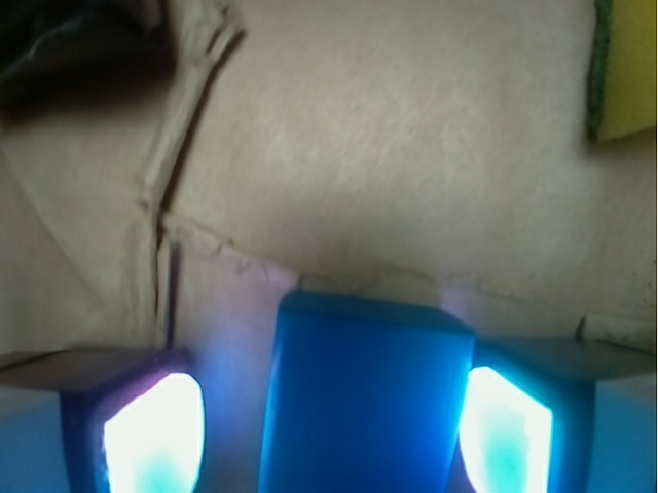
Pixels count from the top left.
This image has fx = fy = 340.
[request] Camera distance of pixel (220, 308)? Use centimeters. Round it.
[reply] Maybe 8 cm.
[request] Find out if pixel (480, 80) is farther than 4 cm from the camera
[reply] Yep
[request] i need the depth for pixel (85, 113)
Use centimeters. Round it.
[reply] Depth: 8 cm.
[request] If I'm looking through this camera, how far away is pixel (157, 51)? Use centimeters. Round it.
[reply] It's about 8 cm away.
